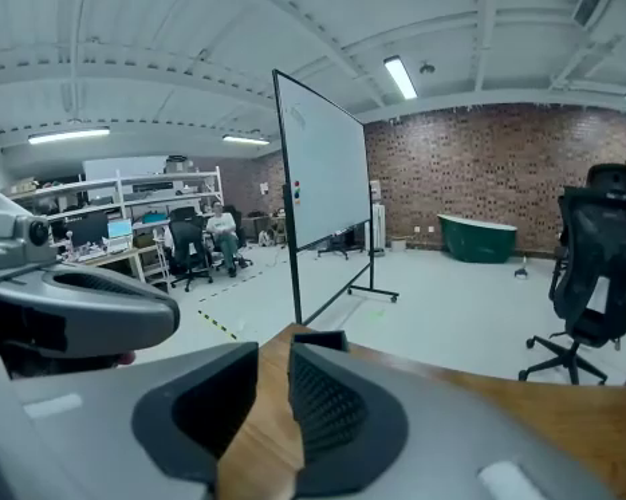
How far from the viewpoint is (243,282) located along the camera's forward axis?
2803 mm

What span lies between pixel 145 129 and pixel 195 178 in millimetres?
1442

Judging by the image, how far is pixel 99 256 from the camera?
1.642 metres

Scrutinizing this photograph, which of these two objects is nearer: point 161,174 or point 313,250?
point 161,174

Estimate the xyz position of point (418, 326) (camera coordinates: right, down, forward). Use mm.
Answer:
(910, 642, 1617)

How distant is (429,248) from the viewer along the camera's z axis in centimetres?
362.7

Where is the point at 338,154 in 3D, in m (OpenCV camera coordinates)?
(0.186, -0.642, 1.305)

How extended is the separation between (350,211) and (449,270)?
206.3 centimetres

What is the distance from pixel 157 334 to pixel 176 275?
3451 millimetres

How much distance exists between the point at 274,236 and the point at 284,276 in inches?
88.46

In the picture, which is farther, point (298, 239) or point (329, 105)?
point (329, 105)

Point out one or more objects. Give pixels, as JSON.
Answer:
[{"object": "holder", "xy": [321, 341]}]

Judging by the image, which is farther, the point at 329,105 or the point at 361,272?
the point at 361,272

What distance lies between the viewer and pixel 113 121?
2.009 m

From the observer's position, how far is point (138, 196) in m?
3.432

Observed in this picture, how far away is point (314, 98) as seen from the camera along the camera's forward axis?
1033 mm

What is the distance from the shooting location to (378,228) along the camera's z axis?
3.718 m

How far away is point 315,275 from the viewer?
9.643ft
